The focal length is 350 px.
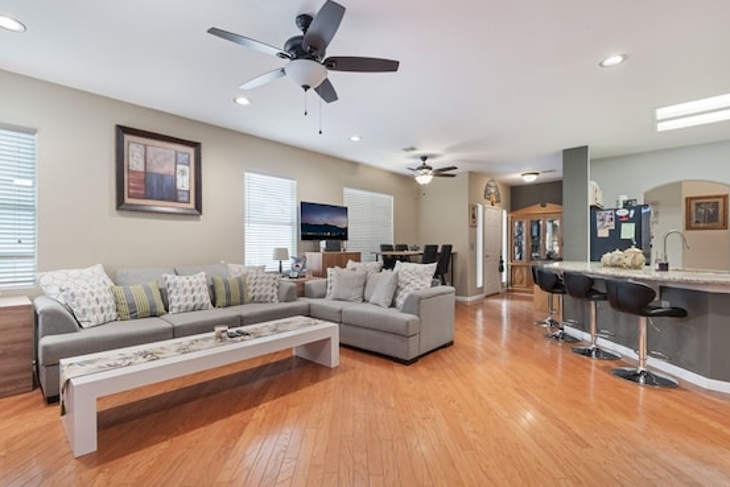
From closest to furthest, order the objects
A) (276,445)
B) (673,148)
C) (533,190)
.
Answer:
(276,445)
(673,148)
(533,190)

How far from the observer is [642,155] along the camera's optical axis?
6400 mm

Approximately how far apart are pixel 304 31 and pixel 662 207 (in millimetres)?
8370

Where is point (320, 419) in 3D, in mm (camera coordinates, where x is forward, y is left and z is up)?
(2464, 328, -1260)

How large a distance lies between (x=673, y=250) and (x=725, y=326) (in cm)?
519

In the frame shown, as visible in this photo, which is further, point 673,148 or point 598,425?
point 673,148

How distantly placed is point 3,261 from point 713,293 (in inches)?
249

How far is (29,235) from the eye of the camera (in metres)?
3.27

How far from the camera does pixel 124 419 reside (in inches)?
94.4

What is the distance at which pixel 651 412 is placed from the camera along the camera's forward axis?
104 inches

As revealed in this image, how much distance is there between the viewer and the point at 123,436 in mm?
2188

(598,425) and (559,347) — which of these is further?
(559,347)

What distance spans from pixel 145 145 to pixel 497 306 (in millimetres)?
6537

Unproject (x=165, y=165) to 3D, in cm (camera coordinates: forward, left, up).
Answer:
(419, 245, 95)

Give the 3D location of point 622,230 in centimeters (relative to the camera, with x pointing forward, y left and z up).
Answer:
(542, -386, 19)

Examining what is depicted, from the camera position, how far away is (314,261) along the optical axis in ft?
18.7

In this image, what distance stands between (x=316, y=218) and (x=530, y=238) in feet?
19.9

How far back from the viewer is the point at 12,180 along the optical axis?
10.5ft

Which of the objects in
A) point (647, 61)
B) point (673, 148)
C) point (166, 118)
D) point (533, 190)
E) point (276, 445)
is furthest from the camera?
point (533, 190)

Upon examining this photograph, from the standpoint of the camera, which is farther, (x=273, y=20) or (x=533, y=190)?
(x=533, y=190)

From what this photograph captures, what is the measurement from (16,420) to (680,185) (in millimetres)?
10422

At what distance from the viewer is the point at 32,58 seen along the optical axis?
294cm

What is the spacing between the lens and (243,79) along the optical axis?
341 cm
